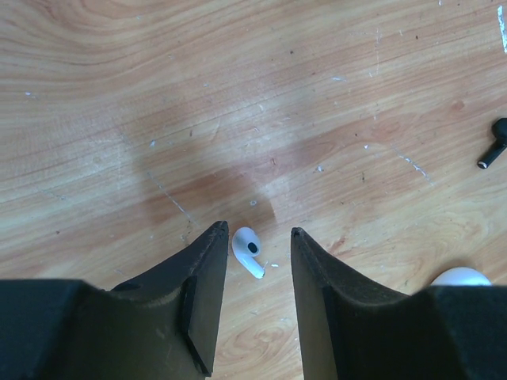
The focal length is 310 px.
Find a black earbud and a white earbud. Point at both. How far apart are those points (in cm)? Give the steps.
Black earbud: at (483, 162), depth ≈ 19.3 cm
White earbud: at (245, 239), depth ≈ 16.1 cm
Offset across the image ≈ 15.5 cm
Depth offset = 19.3 - 16.1 = 3.2 cm
Straight-line distance = √(offset across the image² + depth offset²) = √(15.5² + 3.2²) = 15.8 cm
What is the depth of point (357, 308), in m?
0.045
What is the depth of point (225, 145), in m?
0.147
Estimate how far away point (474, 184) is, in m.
0.200
